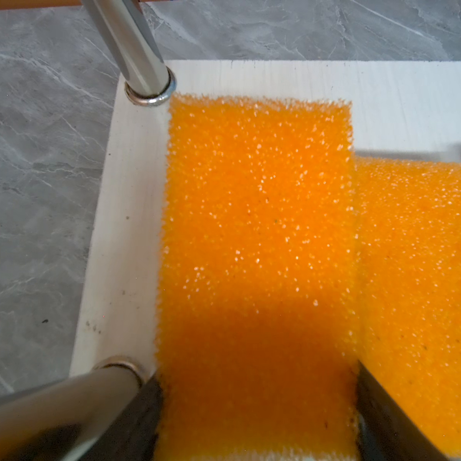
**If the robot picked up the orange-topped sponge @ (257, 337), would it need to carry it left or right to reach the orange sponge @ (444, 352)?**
right

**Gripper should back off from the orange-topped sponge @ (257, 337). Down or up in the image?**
down

